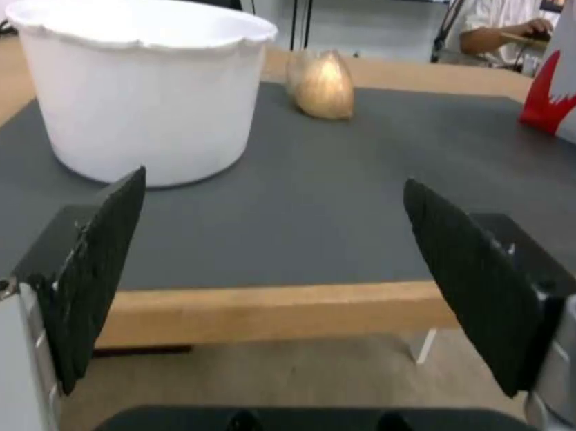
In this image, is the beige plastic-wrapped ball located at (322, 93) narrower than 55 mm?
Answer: no
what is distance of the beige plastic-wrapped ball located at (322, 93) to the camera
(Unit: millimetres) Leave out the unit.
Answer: 430
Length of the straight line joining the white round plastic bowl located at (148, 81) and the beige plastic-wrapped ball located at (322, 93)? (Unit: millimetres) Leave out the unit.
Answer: 259
